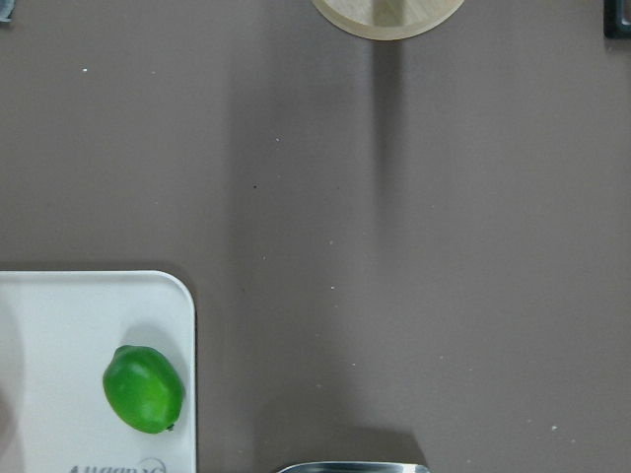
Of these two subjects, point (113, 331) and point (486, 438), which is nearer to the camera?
point (486, 438)

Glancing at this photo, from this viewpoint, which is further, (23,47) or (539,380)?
(23,47)

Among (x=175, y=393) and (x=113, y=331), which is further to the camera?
(x=113, y=331)

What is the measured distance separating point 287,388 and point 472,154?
9.55 inches

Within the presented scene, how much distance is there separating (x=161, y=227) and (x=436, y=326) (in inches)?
9.57

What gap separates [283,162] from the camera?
0.380m

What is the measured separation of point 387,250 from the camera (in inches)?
14.56

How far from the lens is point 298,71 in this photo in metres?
0.380

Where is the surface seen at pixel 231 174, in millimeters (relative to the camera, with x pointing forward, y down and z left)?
(384, -51, 72)

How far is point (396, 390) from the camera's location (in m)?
0.367

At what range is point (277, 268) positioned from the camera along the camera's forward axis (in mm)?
378

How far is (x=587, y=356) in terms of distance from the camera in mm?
353

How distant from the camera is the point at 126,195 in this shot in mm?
392

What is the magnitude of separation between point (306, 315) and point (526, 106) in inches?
9.58

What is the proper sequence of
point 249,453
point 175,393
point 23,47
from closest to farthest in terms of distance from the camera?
point 175,393 → point 249,453 → point 23,47

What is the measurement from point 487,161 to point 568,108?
0.074 metres

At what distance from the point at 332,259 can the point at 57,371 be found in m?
0.256

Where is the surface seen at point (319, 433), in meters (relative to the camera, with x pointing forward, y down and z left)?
(0.372, 0.162, -0.003)

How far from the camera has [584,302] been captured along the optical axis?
354 mm

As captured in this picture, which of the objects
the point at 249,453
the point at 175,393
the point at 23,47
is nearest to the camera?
the point at 175,393

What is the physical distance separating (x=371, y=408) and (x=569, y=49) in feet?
1.071

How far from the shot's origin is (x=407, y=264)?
36.8cm

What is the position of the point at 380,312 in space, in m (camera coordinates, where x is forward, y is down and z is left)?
(0.369, 0.063, -0.051)
